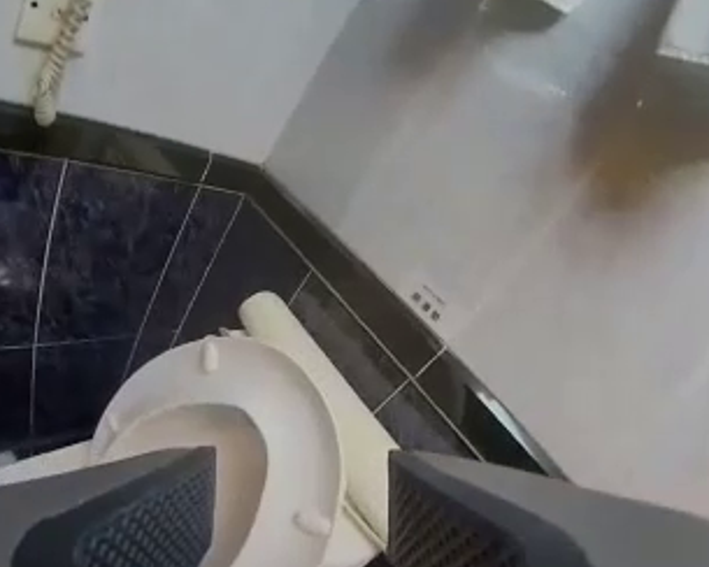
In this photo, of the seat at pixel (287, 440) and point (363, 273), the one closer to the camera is the seat at pixel (287, 440).
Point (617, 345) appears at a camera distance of 35 cm.
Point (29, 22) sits 23 cm from the camera.
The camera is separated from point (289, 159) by 60 cm.
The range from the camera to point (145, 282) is 63 cm.
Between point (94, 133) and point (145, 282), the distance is 33 cm.
